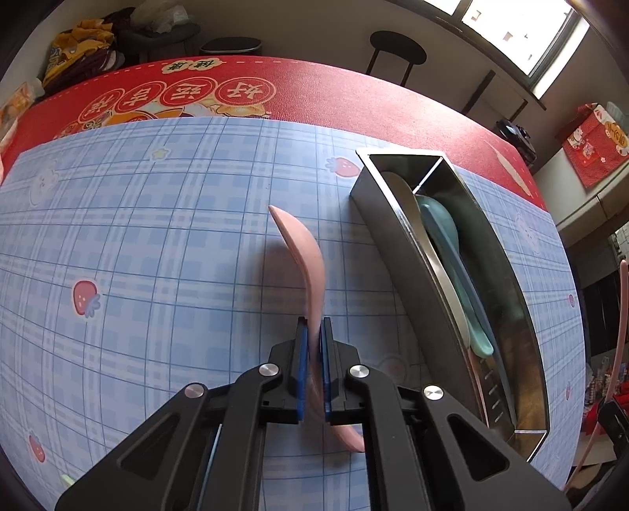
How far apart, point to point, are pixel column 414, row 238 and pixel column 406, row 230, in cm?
That's roughly 0.6 centimeters.
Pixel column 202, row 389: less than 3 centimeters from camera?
no
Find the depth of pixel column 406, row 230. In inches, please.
It's 5.0 inches away.
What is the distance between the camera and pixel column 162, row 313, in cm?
The depth is 11.7 centimeters.
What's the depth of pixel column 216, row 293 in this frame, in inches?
5.1 inches.
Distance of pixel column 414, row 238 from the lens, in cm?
12.6 centimeters or so.
